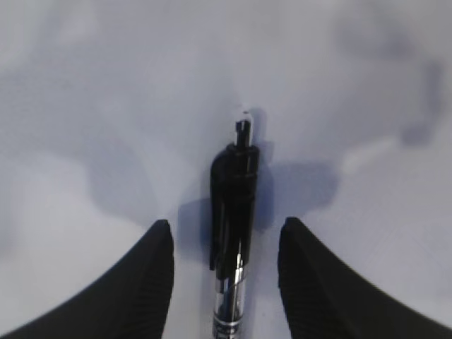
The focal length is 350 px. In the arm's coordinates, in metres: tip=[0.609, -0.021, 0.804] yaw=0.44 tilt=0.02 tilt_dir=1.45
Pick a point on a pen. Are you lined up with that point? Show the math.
Pen: pixel (233, 212)
Where the gripper would land: (224, 229)
Gap right in the image ≈ 0.003 m
Gap up in the image ≈ 0.007 m
Image right, in the arm's axes = (cos(yaw), sin(yaw)) = (cos(0.44), sin(0.44)) = (0.905, 0.426)
Image up, in the arm's axes = (-sin(yaw), cos(yaw)) = (-0.426, 0.905)
Move = gap right · image right + gap up · image up = 0.003 · (0.905, 0.426) + 0.007 · (-0.426, 0.905) = (0.000, 0.008) m
New position = tip + move = (0.609, -0.021) + (0.000, 0.008) = (0.609, -0.013) m
Distance to move = √(0.000² + 0.008²) = 0.008 m
Lined up (within 0.02 m)? 0.008 < 0.02, so yes
